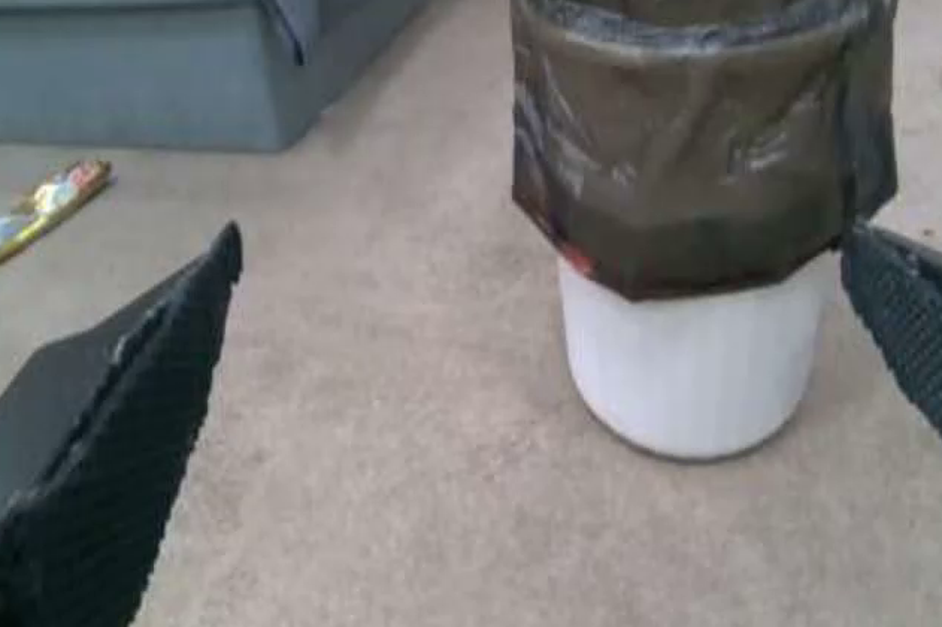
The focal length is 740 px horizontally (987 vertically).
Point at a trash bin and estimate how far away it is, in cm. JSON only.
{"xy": [708, 51], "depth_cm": 42.7}
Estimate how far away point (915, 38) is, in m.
1.08
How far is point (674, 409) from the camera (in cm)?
52.5
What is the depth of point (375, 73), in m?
1.24
